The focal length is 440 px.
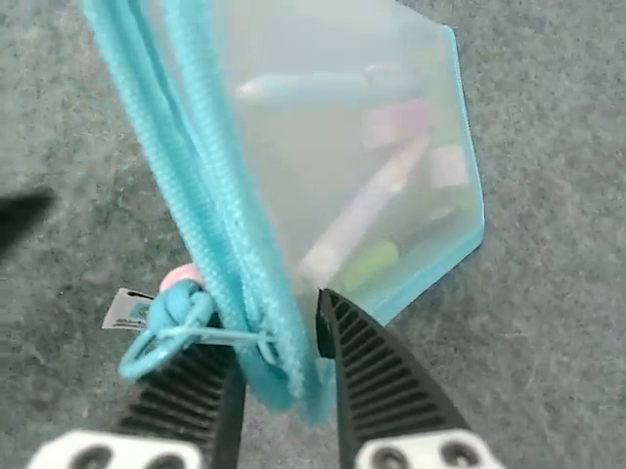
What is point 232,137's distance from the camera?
9.0 cm

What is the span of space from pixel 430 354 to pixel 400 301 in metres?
0.037

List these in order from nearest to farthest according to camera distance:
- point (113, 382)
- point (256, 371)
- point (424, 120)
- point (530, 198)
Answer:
point (256, 371), point (113, 382), point (424, 120), point (530, 198)

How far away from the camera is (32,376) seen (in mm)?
209

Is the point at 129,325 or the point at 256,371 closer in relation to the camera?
the point at 256,371

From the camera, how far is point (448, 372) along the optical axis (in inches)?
9.52

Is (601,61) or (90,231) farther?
(601,61)

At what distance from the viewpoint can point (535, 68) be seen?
0.949 feet

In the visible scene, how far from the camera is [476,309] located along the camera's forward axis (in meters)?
0.252

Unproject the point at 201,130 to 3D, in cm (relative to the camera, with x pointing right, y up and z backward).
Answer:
(-2.4, 2.1, -8.7)

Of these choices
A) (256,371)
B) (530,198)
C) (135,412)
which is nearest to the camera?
(135,412)

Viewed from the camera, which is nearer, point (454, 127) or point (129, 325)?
point (129, 325)

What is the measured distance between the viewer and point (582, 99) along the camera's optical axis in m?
0.291

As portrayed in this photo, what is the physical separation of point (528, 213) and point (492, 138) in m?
0.051

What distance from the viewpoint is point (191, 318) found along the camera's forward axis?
9.2 cm

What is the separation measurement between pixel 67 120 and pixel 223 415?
20.9 cm

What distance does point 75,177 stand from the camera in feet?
0.749

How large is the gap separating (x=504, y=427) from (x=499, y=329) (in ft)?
0.171

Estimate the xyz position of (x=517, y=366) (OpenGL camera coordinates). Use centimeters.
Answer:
(11.0, -7.5, -25.0)

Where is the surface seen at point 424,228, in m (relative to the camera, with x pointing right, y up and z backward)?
(0.052, 0.003, -0.224)

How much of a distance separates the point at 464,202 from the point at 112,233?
7.45 inches

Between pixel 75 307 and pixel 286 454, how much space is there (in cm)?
12.7

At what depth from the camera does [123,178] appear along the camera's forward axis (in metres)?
0.232
